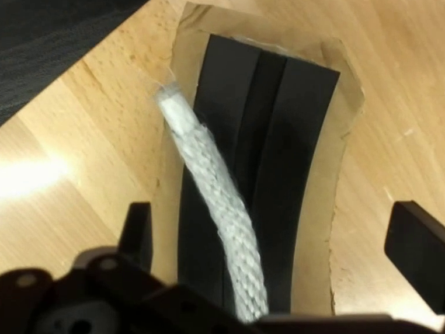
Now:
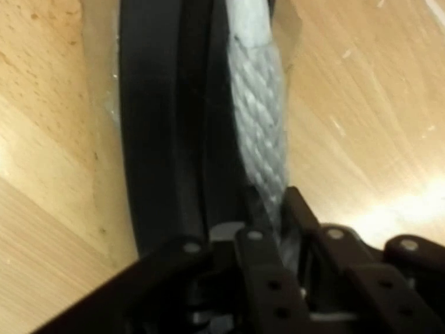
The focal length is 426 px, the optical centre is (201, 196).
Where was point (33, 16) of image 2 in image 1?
[131, 57]
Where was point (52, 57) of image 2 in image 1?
[140, 92]
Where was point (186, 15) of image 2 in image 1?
[259, 75]
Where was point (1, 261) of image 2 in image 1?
[56, 261]
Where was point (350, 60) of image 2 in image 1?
[411, 138]
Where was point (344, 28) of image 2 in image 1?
[409, 107]
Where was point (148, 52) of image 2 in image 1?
[220, 101]
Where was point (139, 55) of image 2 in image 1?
[212, 102]
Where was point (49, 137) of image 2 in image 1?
[122, 160]
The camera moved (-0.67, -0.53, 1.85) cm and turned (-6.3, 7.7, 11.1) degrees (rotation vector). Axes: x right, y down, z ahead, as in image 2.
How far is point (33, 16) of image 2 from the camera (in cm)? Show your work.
Same point in image 1: (131, 57)
Lens distortion: small
Without the rotation = (131, 57) rotated by (6.3, -7.7, -11.1) degrees = (34, 20)
Disparity in y = 20 - 16 = 4 px, too small to triangulate
Estimated depth ≈ 23.2 cm
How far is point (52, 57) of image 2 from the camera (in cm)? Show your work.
Same point in image 1: (140, 92)
Lens distortion: small
Without the rotation = (140, 92) rotated by (6.3, -7.7, -11.1) degrees = (52, 57)
Disparity in x = 52 - 52 = 0 px, too small to triangulate
Estimated depth ≈ 24.2 cm
